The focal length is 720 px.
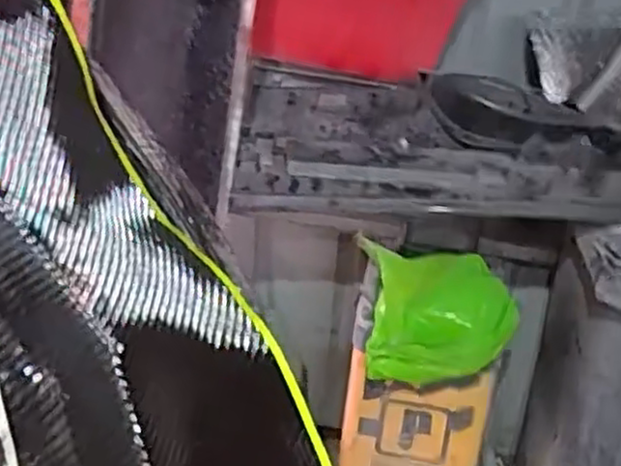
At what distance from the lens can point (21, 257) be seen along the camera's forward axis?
19.90 inches

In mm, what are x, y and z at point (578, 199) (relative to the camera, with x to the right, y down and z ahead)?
(433, -54, 1150)

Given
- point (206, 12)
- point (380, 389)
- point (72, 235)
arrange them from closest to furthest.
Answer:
point (72, 235), point (206, 12), point (380, 389)

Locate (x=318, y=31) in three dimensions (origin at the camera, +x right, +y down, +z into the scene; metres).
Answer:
(0.018, -0.469, 1.686)

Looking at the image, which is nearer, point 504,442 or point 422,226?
point 422,226

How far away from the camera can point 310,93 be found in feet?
4.541

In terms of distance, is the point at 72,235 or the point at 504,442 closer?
the point at 72,235

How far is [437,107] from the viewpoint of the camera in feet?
4.351

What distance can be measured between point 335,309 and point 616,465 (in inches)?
31.86

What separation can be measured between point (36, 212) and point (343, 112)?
2.985 ft

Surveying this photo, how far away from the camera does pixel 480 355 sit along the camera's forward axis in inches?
51.62

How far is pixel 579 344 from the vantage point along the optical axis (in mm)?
1277

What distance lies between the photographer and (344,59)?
5.671 ft

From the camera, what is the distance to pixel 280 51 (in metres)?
1.769

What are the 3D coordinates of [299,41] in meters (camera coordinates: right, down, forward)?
(-0.025, -0.457, 1.730)

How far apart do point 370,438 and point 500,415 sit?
0.402 m

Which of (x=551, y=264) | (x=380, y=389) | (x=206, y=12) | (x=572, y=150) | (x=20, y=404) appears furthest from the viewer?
(x=551, y=264)

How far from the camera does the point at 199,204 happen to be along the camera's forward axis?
55.3 cm

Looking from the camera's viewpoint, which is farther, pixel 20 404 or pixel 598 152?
pixel 598 152

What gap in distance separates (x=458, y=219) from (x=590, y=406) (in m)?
0.494

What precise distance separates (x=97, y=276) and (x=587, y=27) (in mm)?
1224

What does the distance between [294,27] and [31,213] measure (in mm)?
1276

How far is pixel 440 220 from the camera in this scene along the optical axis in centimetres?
159.3
